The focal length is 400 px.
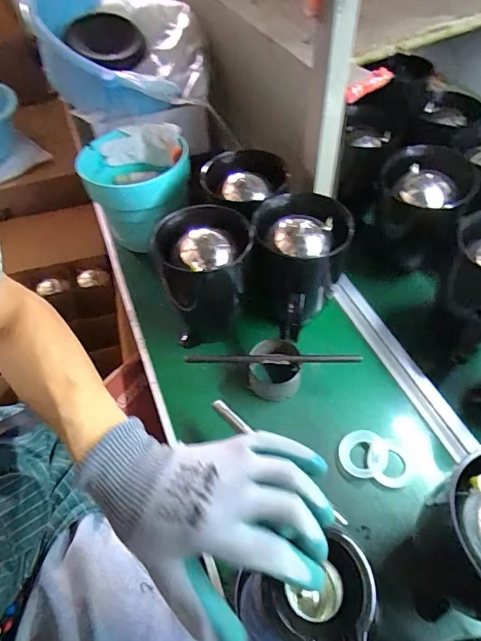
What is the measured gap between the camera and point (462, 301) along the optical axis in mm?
552

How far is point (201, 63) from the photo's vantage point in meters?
0.84

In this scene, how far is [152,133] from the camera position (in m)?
0.76

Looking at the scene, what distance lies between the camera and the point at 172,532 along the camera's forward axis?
0.26m

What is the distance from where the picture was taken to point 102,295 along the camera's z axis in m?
1.05

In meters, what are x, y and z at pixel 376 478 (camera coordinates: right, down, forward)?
(0.171, 0.198, 0.508)

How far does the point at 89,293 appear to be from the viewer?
1067mm

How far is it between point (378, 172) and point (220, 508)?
2.048 ft

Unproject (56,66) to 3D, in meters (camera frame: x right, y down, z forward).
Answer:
(-0.371, -0.510, 0.812)

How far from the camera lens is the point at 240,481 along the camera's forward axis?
27.6 centimetres

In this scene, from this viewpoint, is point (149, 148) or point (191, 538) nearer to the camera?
point (191, 538)

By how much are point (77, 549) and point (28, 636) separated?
0.286 ft

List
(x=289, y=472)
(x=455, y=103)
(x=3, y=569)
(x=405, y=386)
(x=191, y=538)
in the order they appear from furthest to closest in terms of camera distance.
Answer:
(x=455, y=103) → (x=405, y=386) → (x=3, y=569) → (x=289, y=472) → (x=191, y=538)

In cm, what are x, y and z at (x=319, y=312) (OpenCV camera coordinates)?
(12.9, -1.4, 65.8)

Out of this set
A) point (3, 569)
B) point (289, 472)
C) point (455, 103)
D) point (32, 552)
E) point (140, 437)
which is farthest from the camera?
point (455, 103)

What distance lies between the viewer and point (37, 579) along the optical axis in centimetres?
39.4

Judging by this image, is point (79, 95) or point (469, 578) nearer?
point (469, 578)

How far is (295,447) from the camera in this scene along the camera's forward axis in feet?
0.99

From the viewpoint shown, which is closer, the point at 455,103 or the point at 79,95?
the point at 455,103

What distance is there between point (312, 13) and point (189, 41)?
0.52 m

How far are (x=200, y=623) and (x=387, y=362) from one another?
457 millimetres

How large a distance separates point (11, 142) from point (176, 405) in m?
1.18

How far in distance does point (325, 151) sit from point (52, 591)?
815 millimetres
